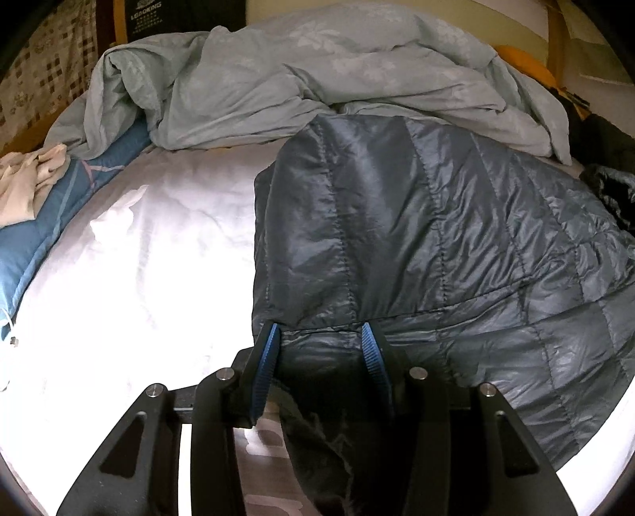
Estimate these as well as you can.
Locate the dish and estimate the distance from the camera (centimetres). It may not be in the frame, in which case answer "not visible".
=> not visible
distance from camera to the crumpled light grey-blue duvet at (318, 72)? It may not be in the frame, in which case answer "not visible".
=> About 34.1 centimetres
How distant is the spot at pixel (376, 314) from the spot at pixel (378, 368)?
=> About 3.5 centimetres
Quick one: depth of the spot at pixel (245, 61)?
=> About 36.6 centimetres
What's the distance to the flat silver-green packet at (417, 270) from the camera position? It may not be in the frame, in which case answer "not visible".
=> not visible
Point to a white bed sheet, then give the depth in centimetres. It may not be in the frame, in which case answer "not visible".
=> (139, 258), 18.2 centimetres
